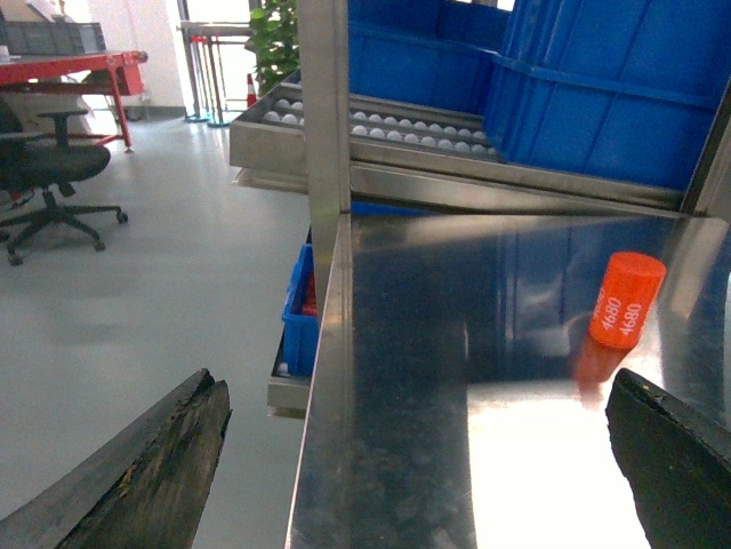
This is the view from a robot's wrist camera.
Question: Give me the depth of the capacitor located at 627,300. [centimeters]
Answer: 42.1

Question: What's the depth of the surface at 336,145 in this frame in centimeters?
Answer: 68.6

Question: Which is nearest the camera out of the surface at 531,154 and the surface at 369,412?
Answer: surface at 369,412

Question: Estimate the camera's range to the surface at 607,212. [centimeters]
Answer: 76.8

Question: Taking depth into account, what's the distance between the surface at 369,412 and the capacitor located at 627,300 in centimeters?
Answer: 25.8

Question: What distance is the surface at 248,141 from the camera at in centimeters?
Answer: 72.7

